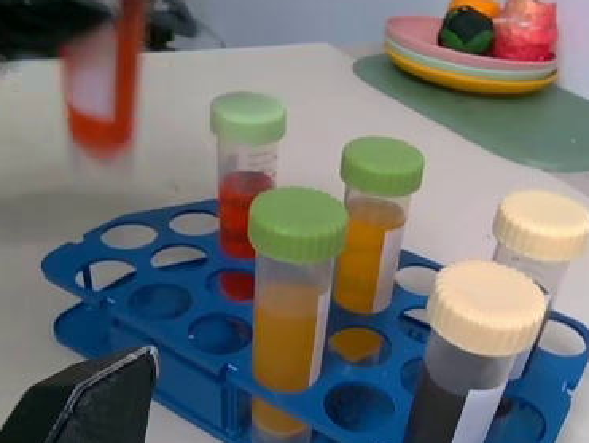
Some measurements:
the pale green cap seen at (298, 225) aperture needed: 3.2 cm
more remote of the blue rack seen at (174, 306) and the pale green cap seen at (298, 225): the blue rack
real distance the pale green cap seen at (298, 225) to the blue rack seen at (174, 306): 10.9 cm
